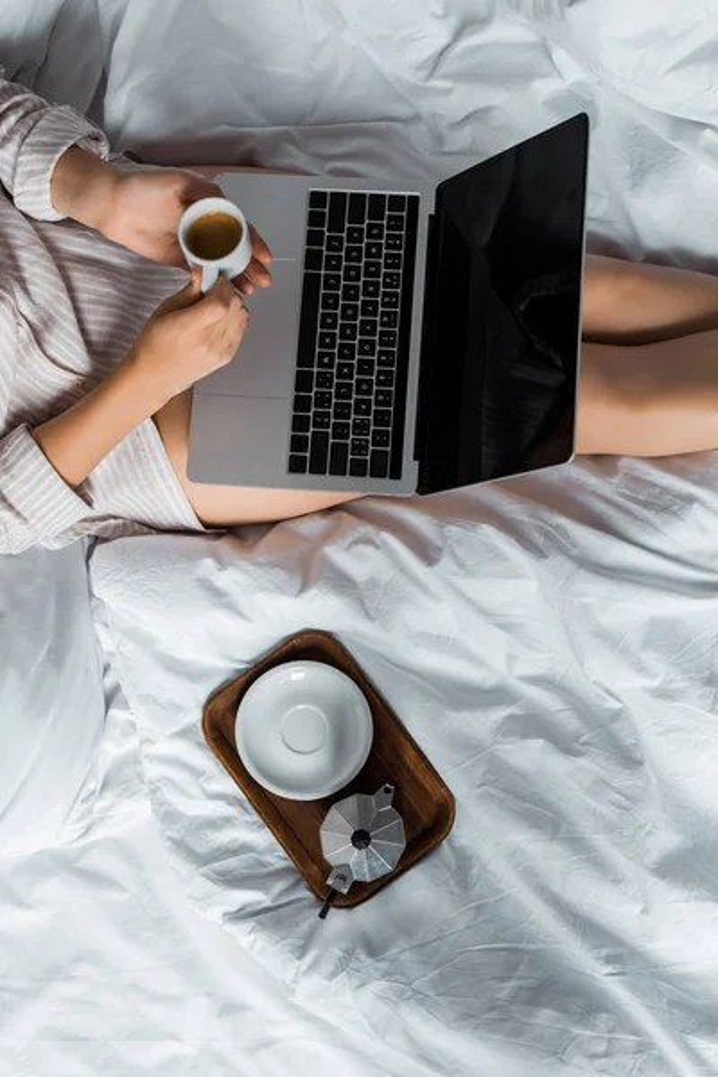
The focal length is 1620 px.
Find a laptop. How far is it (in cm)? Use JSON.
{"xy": [404, 329], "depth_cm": 155.2}
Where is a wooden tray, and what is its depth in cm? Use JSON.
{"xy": [376, 770], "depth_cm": 156.3}
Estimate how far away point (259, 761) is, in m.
1.55
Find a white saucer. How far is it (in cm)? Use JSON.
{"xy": [304, 731], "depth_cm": 155.9}
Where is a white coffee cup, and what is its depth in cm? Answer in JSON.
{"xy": [227, 261], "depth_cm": 134.2}
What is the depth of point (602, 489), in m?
1.62
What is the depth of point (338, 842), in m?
1.50
